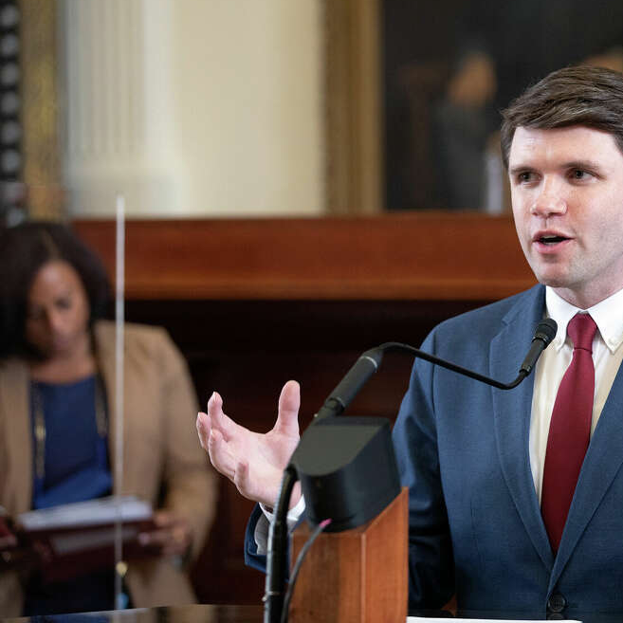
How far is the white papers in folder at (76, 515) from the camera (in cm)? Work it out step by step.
Edge pixels: (16, 520), (150, 506)
Real span across the view ≈ 33.1 cm
Apparent span = sqrt((150 - 16)^2 + (520 - 506)^2) = 135 px
Focal length ≈ 2650 px
Depth = focal length * real span / apparent span = 2650 * 33.1 / 135 = 649.7 cm
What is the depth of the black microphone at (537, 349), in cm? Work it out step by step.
Edge pixels: (549, 317), (525, 377)
Real span across the view ≈ 8.8 cm
Apparent span = sqrt((549 - 525)^2 + (377 - 317)^2) = 65 px
Depth = focal length * real span / apparent span = 2650 * 8.8 / 65 = 358.8 cm
